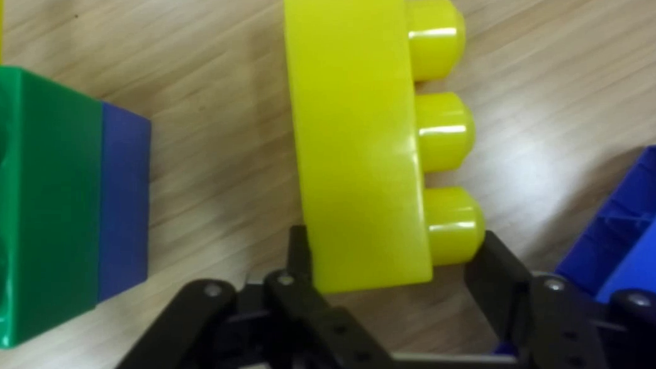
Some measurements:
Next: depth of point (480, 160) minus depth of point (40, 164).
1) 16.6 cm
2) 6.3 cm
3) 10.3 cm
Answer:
2) 6.3 cm
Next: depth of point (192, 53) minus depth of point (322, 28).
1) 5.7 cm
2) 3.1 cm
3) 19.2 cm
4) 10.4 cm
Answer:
2) 3.1 cm
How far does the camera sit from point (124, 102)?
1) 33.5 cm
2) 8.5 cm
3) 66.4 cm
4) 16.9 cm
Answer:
4) 16.9 cm
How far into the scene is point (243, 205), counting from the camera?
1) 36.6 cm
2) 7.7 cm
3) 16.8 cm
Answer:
3) 16.8 cm
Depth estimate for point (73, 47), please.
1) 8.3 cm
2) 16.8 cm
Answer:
2) 16.8 cm
